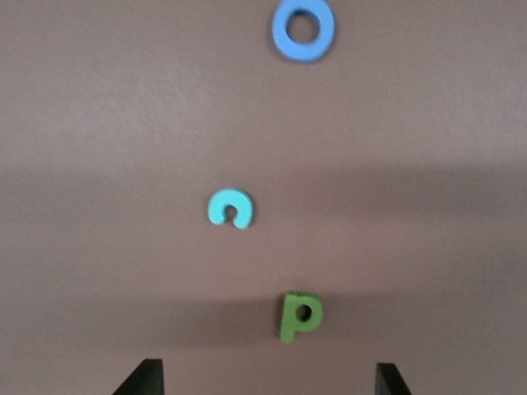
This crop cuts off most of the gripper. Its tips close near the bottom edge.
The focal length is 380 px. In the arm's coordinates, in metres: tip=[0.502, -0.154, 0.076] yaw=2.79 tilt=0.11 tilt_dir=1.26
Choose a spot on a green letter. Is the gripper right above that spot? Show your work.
Green letter: at (299, 315)
Where the gripper would land: (276, 310)
Offset right in the image ~ 0.014 m
Offset up in the image ~ -0.003 m
Image right, in the arm's axes = (cos(yaw), sin(yaw)) = (cos(2.79), sin(2.79)) = (-0.939, 0.344)
Image up, in the arm's axes = (-sin(yaw), cos(yaw)) = (-0.344, -0.939)
Move = offset right * image right + offset up * image up = 0.014 * (-0.939, 0.344) + (-0.003) * (-0.344, -0.939) = (-0.012, 0.008) m
New position = tip + move = (0.502, -0.154) + (-0.012, 0.008) = (0.490, -0.146) m
Distance to move = sqrt((-0.012)**2 + 0.008**2) = 0.014 m
Lined up (within 0.02 m)? 0.014 < 0.02, so yes
